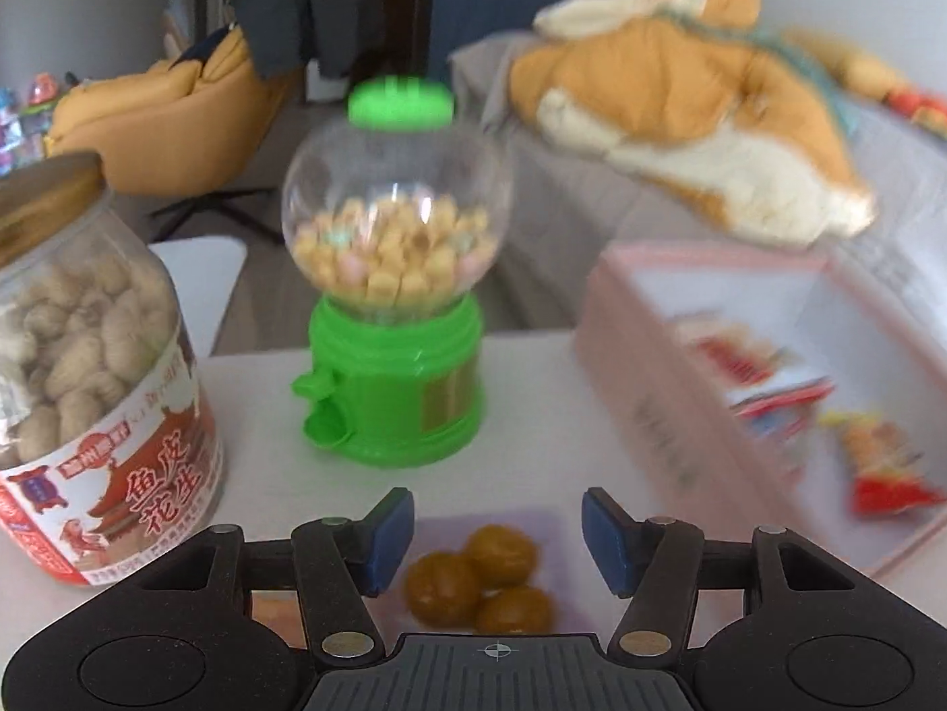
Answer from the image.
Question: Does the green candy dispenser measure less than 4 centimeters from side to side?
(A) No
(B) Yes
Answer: A

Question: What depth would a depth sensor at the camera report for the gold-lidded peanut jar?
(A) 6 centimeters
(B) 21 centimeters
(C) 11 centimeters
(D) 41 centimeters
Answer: C

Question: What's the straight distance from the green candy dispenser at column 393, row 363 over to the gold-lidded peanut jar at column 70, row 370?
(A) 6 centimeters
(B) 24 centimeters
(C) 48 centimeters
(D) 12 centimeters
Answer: D

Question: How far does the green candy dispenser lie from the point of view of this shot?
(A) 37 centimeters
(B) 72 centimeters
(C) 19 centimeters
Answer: C

